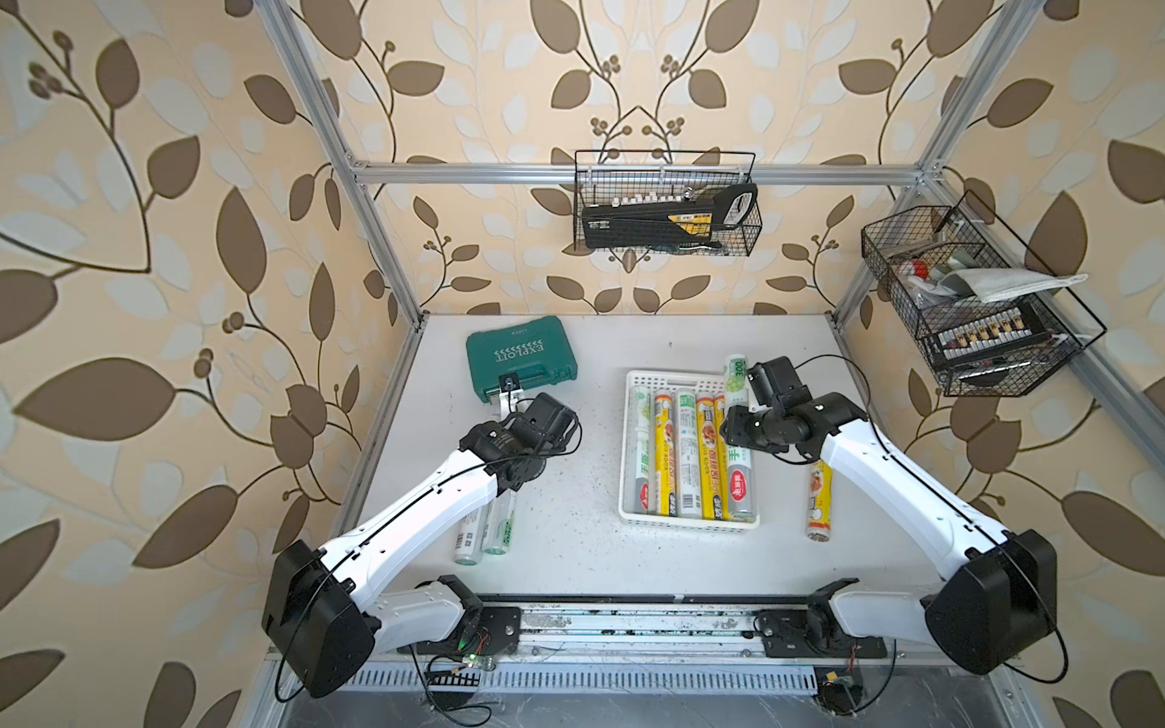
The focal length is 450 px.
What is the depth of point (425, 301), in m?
1.244
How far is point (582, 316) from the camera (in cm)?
123.6
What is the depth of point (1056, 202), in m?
0.678
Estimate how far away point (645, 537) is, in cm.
85.9
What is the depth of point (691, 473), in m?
0.890
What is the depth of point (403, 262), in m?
1.135
